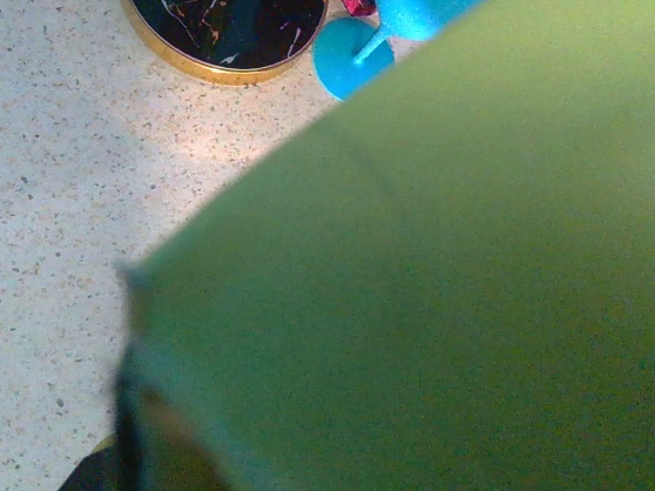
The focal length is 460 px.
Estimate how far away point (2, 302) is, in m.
0.278
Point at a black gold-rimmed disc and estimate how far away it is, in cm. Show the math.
Location: (221, 9)
Opposite edges: (130, 18), (325, 18)
Span in the image = 325 - 130 = 195 px
Real span ≈ 14.2 cm
Distance from the camera = focal length * real span / span in the image = 460 * 14.2 / 195 = 33.5 cm
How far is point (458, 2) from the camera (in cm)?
23.3
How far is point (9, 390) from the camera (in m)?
0.273
